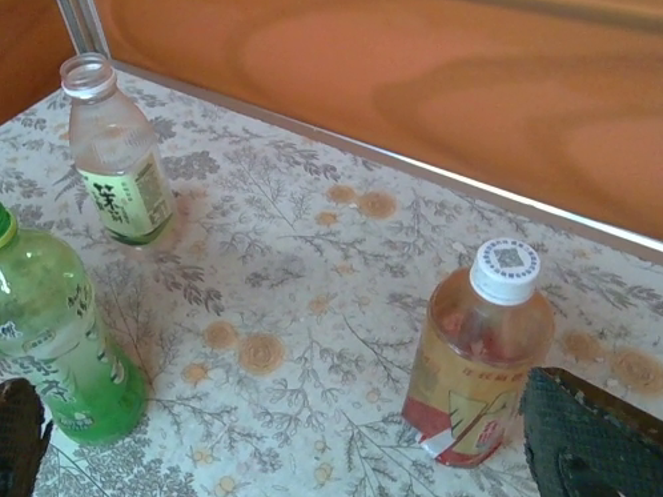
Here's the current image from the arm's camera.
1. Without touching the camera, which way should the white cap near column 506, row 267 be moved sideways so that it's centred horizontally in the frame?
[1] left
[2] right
1
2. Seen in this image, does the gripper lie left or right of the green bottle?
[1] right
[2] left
1
